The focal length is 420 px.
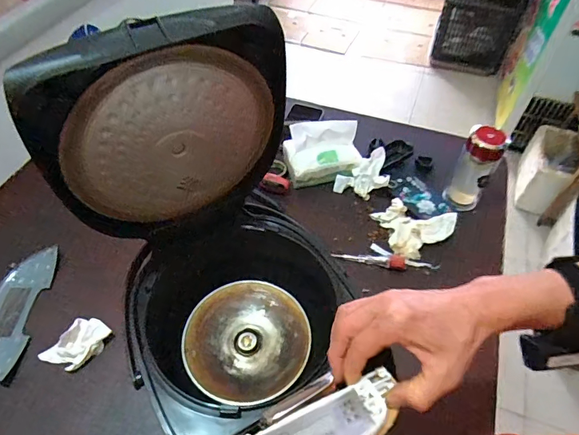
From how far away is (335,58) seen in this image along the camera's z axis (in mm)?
2553

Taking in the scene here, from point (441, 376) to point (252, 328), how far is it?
31.2 cm

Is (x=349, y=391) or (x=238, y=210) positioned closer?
(x=349, y=391)

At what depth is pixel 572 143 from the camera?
1.737 metres

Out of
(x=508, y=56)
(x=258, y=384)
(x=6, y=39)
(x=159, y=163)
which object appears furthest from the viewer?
(x=508, y=56)

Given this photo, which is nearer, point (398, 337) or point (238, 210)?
point (398, 337)

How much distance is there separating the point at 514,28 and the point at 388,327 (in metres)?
2.472

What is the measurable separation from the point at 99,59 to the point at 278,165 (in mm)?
545

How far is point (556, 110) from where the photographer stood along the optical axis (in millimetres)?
1777

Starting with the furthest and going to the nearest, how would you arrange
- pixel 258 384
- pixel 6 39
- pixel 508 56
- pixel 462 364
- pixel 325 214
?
1. pixel 508 56
2. pixel 6 39
3. pixel 325 214
4. pixel 258 384
5. pixel 462 364

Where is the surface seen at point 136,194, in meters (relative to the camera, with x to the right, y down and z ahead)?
(-0.178, -0.026, 0.484)

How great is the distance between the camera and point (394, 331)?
359 mm

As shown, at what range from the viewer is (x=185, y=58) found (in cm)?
38.5

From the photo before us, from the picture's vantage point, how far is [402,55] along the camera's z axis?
8.104 feet

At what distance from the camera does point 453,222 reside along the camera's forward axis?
75.4cm

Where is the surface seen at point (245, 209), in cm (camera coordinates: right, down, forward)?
(-6.3, -1.1, 59.4)

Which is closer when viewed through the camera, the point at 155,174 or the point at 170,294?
the point at 155,174

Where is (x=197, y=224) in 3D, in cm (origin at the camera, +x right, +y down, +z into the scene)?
(-12.7, 1.0, 57.3)

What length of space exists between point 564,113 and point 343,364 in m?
1.875

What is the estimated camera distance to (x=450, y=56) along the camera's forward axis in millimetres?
2360

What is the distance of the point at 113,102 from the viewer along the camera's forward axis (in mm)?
384

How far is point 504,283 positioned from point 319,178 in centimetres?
47.6

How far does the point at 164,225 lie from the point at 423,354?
1.150 feet
